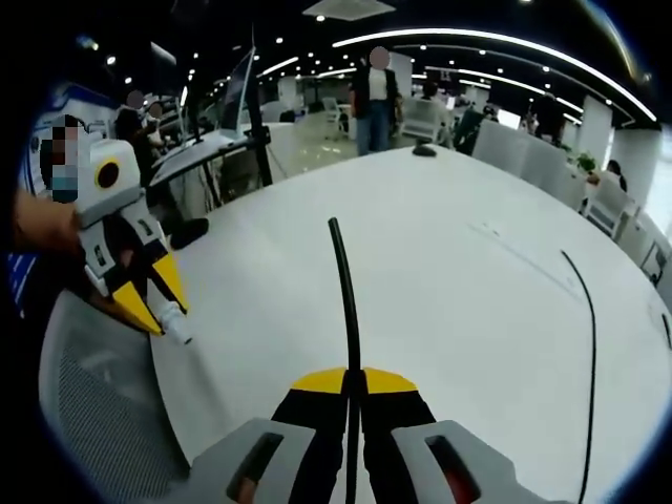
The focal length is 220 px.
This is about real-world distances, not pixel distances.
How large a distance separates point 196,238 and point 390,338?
1.356 feet

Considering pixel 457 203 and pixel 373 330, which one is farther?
pixel 457 203

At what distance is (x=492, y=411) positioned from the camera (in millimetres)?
153

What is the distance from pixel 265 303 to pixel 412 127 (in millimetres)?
2941

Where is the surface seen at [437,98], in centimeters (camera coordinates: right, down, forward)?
(124.1, -220.8, 222.6)

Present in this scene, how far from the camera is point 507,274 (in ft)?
0.971

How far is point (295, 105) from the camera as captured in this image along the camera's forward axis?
4.400 m

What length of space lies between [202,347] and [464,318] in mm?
331

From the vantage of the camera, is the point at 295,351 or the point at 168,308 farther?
the point at 295,351

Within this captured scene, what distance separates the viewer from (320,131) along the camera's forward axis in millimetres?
4212

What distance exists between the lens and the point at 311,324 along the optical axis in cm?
24.9

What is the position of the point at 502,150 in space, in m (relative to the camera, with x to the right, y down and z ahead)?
(0.703, -0.495, 0.723)

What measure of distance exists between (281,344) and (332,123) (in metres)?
4.818

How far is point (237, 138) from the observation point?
42.6cm

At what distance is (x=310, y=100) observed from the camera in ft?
14.620

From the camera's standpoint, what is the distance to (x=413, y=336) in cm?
23.3

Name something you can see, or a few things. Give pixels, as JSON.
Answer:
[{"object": "cable", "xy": [344, 284]}]

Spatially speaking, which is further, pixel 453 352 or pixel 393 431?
pixel 453 352
